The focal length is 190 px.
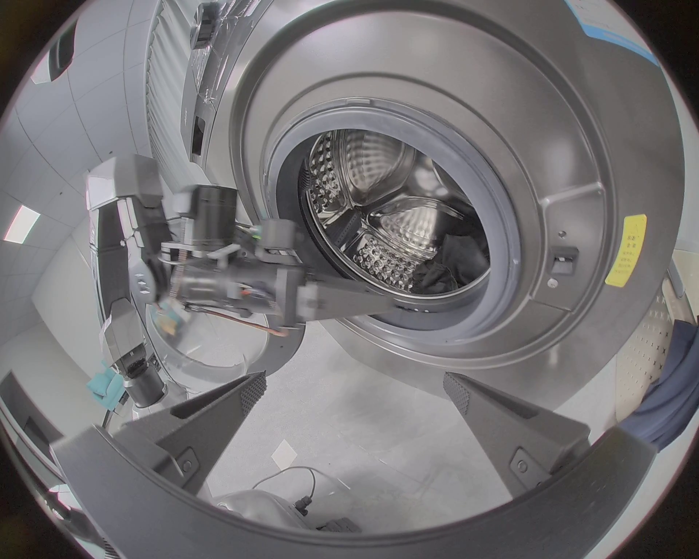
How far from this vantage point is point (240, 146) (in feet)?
0.64

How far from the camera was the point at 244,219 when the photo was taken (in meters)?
0.34

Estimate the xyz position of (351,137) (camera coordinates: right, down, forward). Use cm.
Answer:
(0.6, -35.0, 40.1)

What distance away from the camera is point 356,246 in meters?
0.56

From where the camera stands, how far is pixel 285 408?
0.61 meters

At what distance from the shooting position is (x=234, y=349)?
0.41 meters

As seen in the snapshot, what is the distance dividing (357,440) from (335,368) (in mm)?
277

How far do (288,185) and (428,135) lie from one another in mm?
199

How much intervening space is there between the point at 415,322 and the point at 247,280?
0.25 meters

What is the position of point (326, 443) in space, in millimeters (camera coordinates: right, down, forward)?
(-70, 496, 458)

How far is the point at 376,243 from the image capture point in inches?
22.29

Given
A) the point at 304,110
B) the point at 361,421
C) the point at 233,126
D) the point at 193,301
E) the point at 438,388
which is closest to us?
the point at 304,110

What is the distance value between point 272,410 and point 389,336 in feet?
2.04

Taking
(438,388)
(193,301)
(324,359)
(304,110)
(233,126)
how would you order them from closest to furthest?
(304,110) → (193,301) → (233,126) → (438,388) → (324,359)

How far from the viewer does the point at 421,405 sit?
0.44 meters

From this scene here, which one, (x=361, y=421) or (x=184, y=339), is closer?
(x=184, y=339)

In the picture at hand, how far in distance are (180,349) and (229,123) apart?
1.666ft

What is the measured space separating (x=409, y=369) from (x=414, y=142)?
418 mm

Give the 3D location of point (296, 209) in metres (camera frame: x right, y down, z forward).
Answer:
(-0.086, -0.114, 0.293)

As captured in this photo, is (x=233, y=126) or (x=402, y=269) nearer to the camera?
(x=233, y=126)

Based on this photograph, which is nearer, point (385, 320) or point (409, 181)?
point (385, 320)

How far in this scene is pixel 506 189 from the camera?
8.8cm

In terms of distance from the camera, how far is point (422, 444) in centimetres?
35.6
